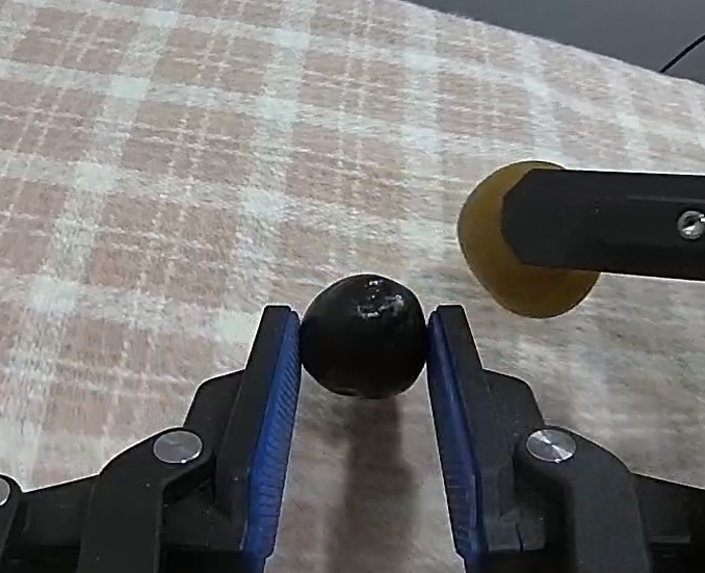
Prompt: Calculate the distance from the small dark fruit at (362,335) to point (653,89). Answer in centimeters. Digits only.
Response: 23.2

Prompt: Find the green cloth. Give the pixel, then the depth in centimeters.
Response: Green cloth not visible

Prompt: I want to know how far the checked pink-and-cream cloth at (86,135) is from the camera. Answer in centimeters. Digits only.
Response: 17.4

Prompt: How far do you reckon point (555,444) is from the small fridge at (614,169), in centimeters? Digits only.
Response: Small fridge not found

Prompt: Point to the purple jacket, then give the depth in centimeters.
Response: Not visible

